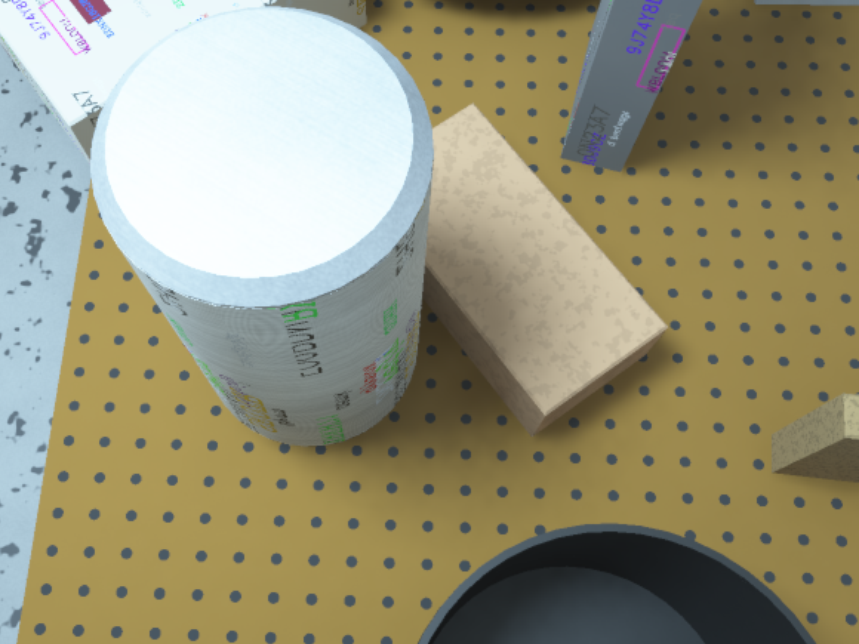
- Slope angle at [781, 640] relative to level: 89 degrees
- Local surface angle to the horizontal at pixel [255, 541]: 0 degrees
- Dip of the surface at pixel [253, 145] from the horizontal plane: 0 degrees
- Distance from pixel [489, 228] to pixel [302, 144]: 4 inches
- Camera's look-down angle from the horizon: 69 degrees
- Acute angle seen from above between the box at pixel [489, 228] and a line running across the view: 54 degrees
